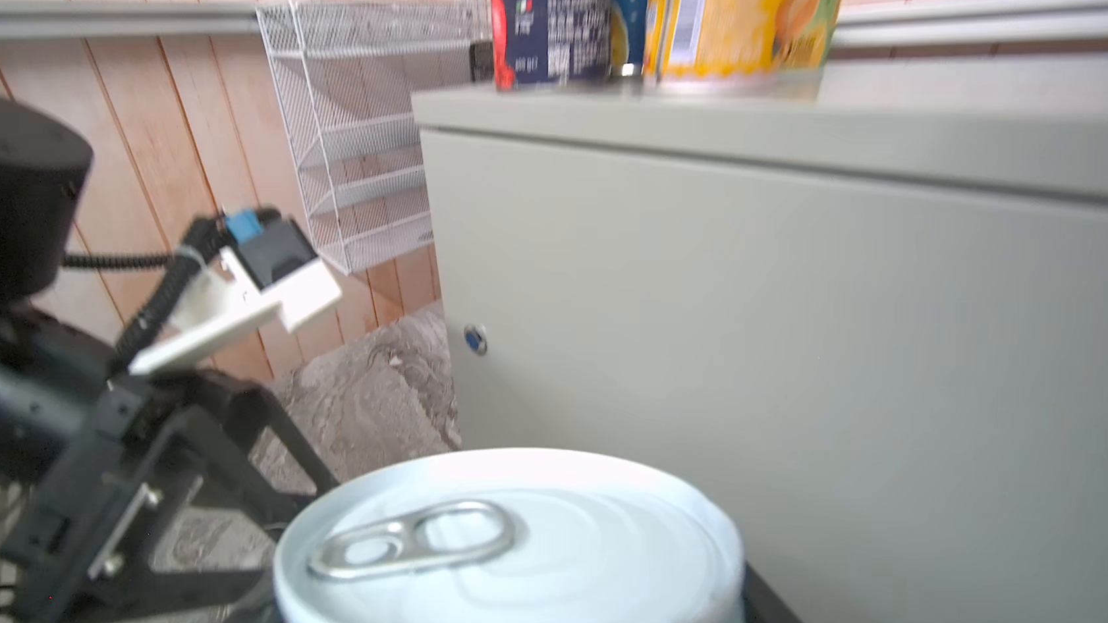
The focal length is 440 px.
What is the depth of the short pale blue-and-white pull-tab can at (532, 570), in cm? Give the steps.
True span ≈ 7.8 cm
Edges: (273, 570), (744, 570)
Apparent span = 744 − 273 = 471 px
Depth = focal length × true span / apparent span = 440 × 7.8 / 471 = 7.3 cm
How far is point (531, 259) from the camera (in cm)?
28.3
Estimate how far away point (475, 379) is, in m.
0.388
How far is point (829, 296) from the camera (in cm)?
17.0
